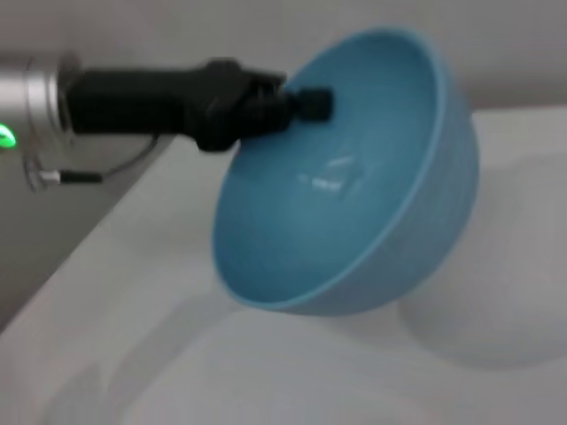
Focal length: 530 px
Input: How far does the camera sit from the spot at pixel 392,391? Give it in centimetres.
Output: 34.7 cm
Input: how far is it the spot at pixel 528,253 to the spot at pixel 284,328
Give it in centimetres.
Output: 19.2 cm
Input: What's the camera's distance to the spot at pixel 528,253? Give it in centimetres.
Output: 35.7 cm
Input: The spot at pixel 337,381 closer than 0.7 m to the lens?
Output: yes
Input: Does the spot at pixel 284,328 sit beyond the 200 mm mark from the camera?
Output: yes
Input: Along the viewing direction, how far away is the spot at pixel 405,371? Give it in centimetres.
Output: 35.1 cm
